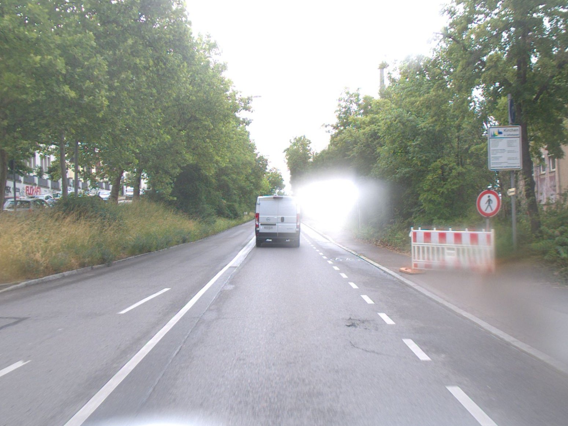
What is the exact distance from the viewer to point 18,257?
13577mm

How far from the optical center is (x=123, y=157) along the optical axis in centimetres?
2672

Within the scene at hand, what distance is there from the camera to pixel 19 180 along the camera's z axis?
5395cm

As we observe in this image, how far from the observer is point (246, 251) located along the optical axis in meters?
22.6

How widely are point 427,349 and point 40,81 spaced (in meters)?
13.1

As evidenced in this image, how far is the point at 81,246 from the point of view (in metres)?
16.7

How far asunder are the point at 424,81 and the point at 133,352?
21007mm

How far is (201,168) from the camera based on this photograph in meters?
49.0

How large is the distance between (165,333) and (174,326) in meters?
0.50

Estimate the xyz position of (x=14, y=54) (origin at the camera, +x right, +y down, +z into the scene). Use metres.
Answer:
(-6.69, -3.75, 14.77)

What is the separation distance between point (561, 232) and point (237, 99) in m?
27.7

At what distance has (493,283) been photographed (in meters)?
12.4

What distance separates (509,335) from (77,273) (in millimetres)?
11895

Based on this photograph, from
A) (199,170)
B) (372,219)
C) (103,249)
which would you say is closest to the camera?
(103,249)

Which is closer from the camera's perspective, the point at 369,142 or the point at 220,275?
the point at 220,275

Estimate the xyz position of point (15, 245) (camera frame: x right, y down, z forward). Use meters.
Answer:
(-6.54, 0.74, 14.50)

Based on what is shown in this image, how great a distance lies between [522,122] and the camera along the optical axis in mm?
13240

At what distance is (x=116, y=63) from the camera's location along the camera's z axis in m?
17.3

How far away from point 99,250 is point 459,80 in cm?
1132

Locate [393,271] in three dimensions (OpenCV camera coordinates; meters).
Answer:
(2.75, 1.39, 14.74)

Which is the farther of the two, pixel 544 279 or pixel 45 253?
pixel 45 253

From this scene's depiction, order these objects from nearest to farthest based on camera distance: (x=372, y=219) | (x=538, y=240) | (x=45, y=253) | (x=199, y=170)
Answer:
1. (x=538, y=240)
2. (x=45, y=253)
3. (x=372, y=219)
4. (x=199, y=170)

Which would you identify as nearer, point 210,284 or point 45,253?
point 210,284
